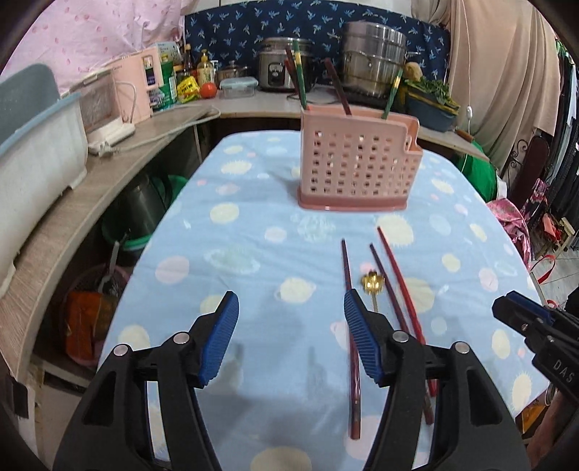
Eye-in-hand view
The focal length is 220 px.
Prompt: From the camera's point of view, is the small gold spoon at (372,284) more than 10cm away?
Response: Yes.

Prompt: From this vantage point, how far off is the pink perforated utensil holder at (357,163)? Roughly is fine.
Response: The distance between the lens and the pink perforated utensil holder at (357,163) is 28cm.

Prompt: How far away from the viewer does the blue dotted tablecloth at (253,236) sit? Roughly is fine.
Response: The blue dotted tablecloth at (253,236) appears at a camera distance of 30cm.

Prompt: Between the blue dotted tablecloth at (253,236) and the rice cooker at (279,68), what's the distance? Roughly is fine.
Response: As the crow flies, the blue dotted tablecloth at (253,236) to the rice cooker at (279,68) is 79cm.

Prompt: Quick check: how far is pixel (311,129) from the steel steamer pot at (372,57)? Roughly is fine.
Response: Pixel (311,129) and the steel steamer pot at (372,57) sit about 67cm from each other.

Prompt: What distance separates the steel steamer pot at (372,57) from the camera? Roughly is fine.
Response: By my estimate, the steel steamer pot at (372,57) is 58cm from the camera.

